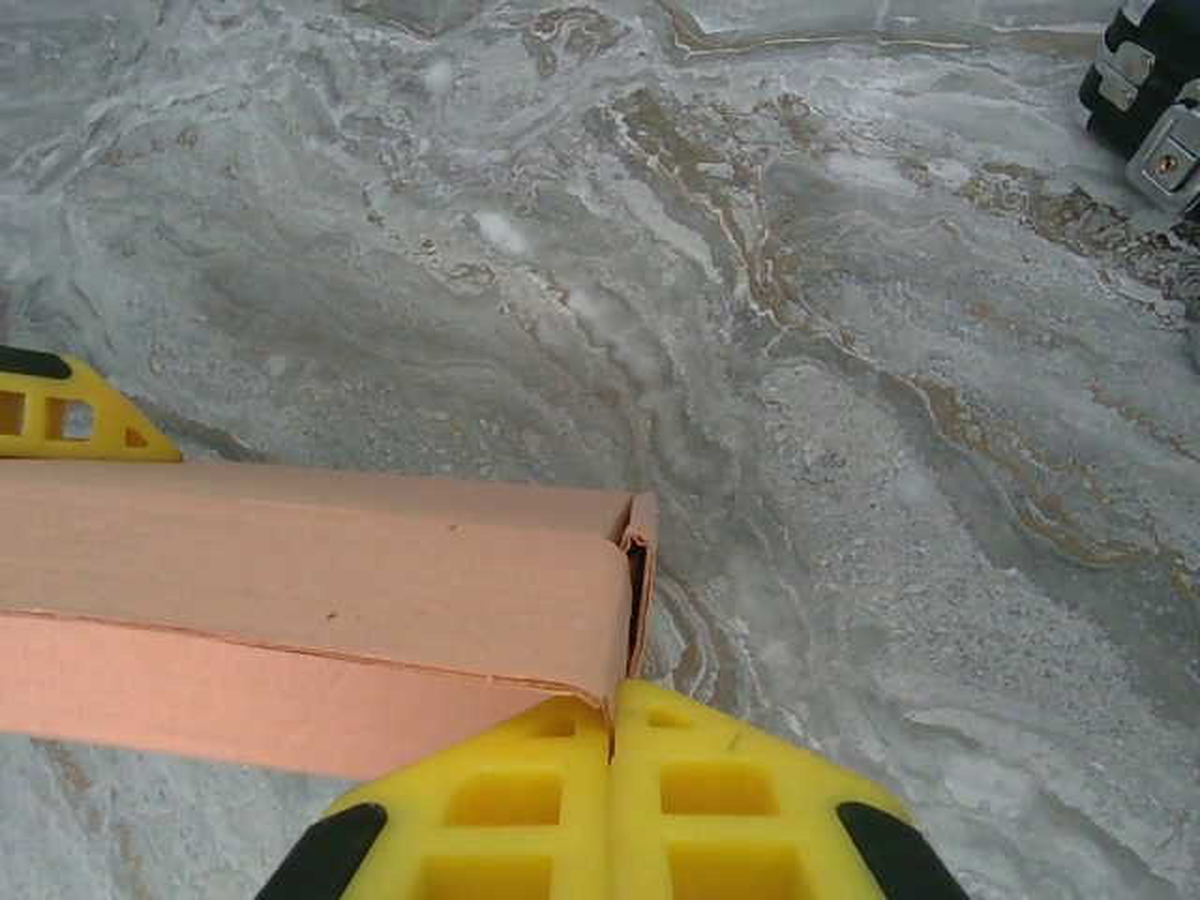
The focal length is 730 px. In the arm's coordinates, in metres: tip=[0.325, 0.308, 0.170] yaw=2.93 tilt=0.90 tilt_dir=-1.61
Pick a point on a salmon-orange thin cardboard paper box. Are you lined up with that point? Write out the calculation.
Salmon-orange thin cardboard paper box: pixel (302, 619)
Spot straight below the gripper: (610, 727)
Offset right in the image ≈ -0.033 m
Offset up in the image ≈ 0.012 m
Image right, in the arm's axes = (cos(yaw), sin(yaw)) = (cos(2.93), sin(2.93)) = (-0.978, 0.210)
Image up, in the arm's axes = (-sin(yaw), cos(yaw)) = (-0.210, -0.978)
Move = offset right × image right + offset up × image up = -0.033 × (-0.978, 0.210) + 0.012 × (-0.210, -0.978) = (0.030, -0.019) m
Target = tip + move = (0.325, 0.308) + (0.030, -0.019) = (0.355, 0.289) m
Length of the move = √(0.030² + (-0.019)²) = 0.036 m
Lined up (within 0.02 m)? 0.036 ≥ 0.02, so no
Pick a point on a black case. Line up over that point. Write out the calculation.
Black case: pixel (1139, 92)
Spot straight below the gripper: (610, 727)
Offset right in the image ≈ 0.165 m
Offset up in the image ≈ 0.207 m
Image right, in the arm's axes = (cos(yaw), sin(yaw)) = (cos(2.93), sin(2.93)) = (-0.978, 0.210)
Image up, in the arm's axes = (-sin(yaw), cos(yaw)) = (-0.210, -0.978)
Move = offset right × image right + offset up × image up = 0.165 × (-0.978, 0.210) + 0.207 × (-0.210, -0.978) = (-0.205, -0.168) m
Target = tip + move = (0.325, 0.308) + (-0.205, -0.168) = (0.120, 0.140) m
Length of the move = √((-0.205)² + (-0.168)²) = 0.265 m
Lined up already (within 0.02 m)? 0.265 ≥ 0.02, so no
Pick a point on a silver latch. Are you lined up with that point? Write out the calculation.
Silver latch: pixel (1165, 167)
Spot straight below the gripper: (610, 727)
Offset right in the image ≈ 0.171 m
Offset up in the image ≈ 0.182 m
Image right, in the arm's axes = (cos(yaw), sin(yaw)) = (cos(2.93), sin(2.93)) = (-0.978, 0.210)
Image up, in the arm's axes = (-sin(yaw), cos(yaw)) = (-0.210, -0.978)
Move = offset right × image right + offset up × image up = 0.171 × (-0.978, 0.210) + 0.182 × (-0.210, -0.978) = (-0.205, -0.142) m
Target = tip + move = (0.325, 0.308) + (-0.205, -0.142) = (0.120, 0.166) m
Length of the move = √((-0.205)² + (-0.142)²) = 0.249 m
Lined up (within 0.02 m)? 0.249 ≥ 0.02, so no
